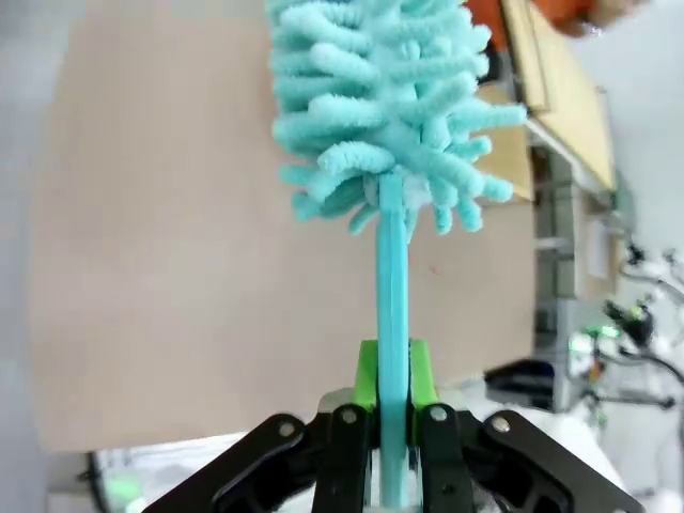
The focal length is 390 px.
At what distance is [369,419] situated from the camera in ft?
0.34

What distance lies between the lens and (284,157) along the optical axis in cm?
55.0

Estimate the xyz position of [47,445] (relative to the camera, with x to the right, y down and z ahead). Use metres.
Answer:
(-0.348, 0.215, 0.323)

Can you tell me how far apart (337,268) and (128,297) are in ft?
1.04

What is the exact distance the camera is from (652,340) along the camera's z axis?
0.78 m

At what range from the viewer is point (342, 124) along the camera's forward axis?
0.12 meters

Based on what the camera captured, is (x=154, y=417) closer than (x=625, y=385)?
Yes

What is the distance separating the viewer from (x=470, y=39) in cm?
12.1

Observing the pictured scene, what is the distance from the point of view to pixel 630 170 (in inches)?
112.17

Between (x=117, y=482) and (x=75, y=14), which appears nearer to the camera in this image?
(x=75, y=14)

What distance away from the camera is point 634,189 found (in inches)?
111.20

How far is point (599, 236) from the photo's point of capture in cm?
189.1

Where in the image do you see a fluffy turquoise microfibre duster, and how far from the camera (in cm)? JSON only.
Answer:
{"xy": [381, 96], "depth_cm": 11.9}

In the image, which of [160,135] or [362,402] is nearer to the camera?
[362,402]

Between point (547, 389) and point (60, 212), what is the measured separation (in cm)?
269.8

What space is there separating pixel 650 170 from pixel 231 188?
3753 mm

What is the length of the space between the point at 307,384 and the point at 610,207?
1.88 metres

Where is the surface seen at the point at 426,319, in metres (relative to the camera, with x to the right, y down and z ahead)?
(0.165, 0.111, 0.744)
